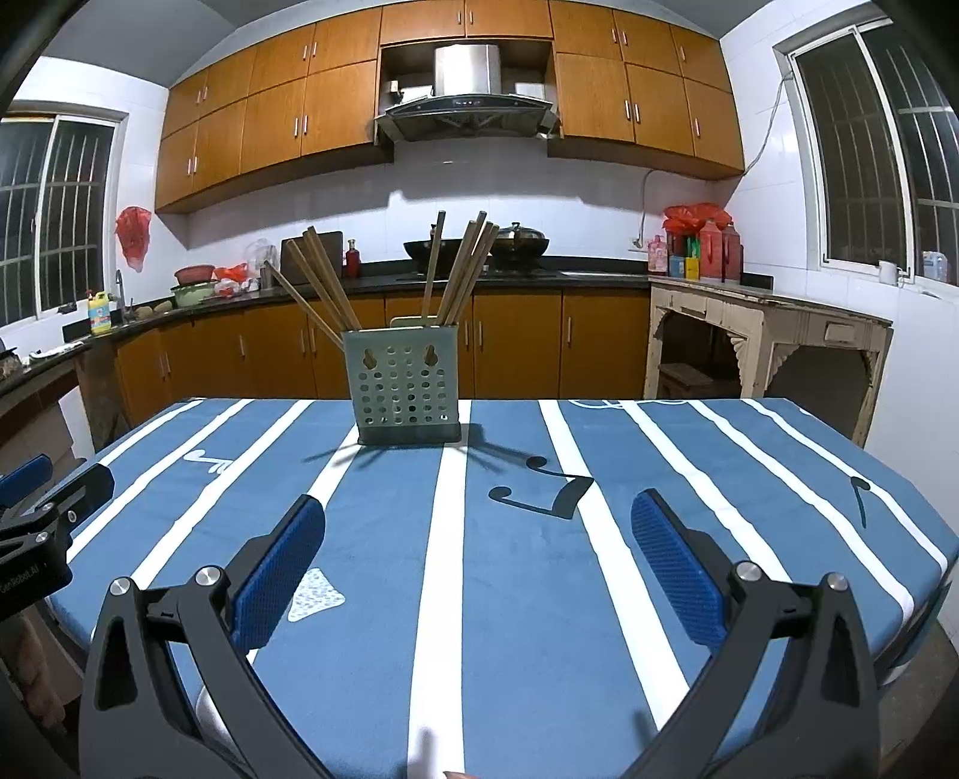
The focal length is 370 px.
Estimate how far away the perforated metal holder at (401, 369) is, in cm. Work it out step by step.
Physical size ~ 12.8 cm
Edge pixels: (349, 383), (457, 378)
Size in pixels = sqrt((457 - 349)**2 + (383 - 378)**2) = 108 px
Depth = focal length * physical size / size in pixels = 370 * 12.8 / 108 = 43.9 cm
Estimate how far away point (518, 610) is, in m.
0.215
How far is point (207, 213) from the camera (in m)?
1.885
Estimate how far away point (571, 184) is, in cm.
185.9
